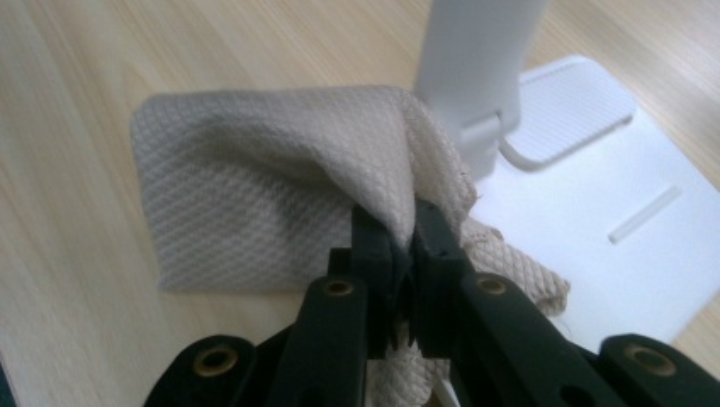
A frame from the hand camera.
Question: What's the depth to the small beige woven cloth seen at column 272, row 187, in millimetres?
Answer: Approximately 90 mm.

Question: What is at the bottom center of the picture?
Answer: It is a black gripper with two jaws and brass-colored fasteners.

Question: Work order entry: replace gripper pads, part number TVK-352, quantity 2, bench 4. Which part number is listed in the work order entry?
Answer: TVK-352

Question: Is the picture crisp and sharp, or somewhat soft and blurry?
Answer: Somewhat soft and blurry

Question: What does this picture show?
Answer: A black gripper pinches a beige textured cloth on a light wood-grain surface, next to a white stand with a flat base.

